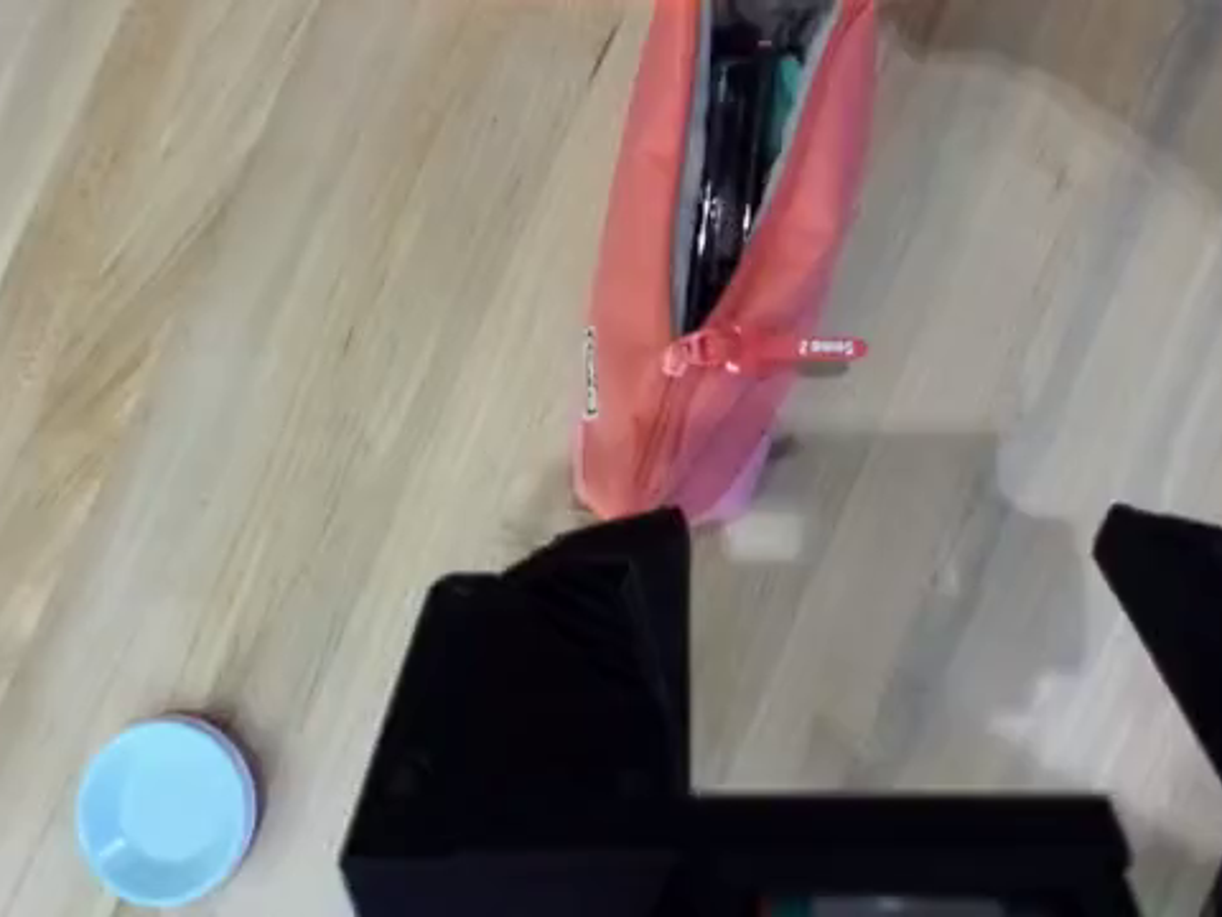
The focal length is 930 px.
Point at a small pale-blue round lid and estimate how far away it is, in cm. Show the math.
Pixel: (164, 813)
Edge pixels: (75, 810), (260, 810)
Apparent size = 260 - 75 = 185 px
Real size: about 8.5 cm
Distance from the camera = focal length * real size / apparent size = 930 * 8.5 / 185 = 42.7 cm
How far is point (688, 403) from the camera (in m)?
0.33
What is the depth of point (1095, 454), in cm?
39.4
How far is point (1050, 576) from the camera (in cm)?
39.3
